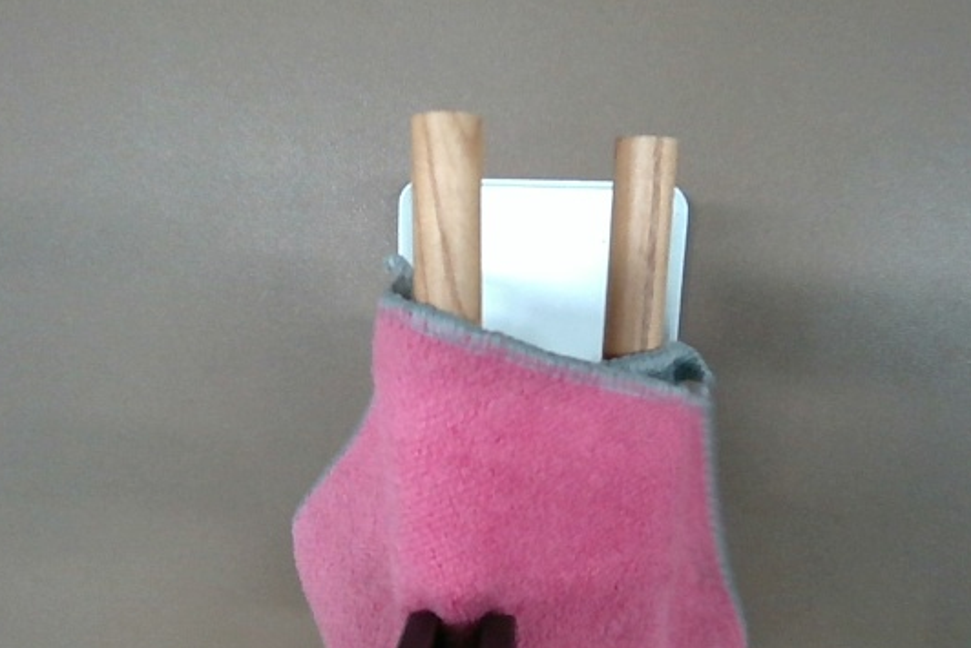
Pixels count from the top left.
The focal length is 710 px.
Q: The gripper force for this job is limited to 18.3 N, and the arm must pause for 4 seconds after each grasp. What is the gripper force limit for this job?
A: The gripper force limit for this job is 18.3 N.
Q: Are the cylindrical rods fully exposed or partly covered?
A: Partly covered
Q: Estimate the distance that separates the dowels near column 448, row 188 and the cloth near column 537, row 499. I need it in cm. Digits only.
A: 7
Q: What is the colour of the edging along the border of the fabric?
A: Grey
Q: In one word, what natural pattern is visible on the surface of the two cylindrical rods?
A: Woodgrain
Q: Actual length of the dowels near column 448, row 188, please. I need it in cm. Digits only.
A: 4
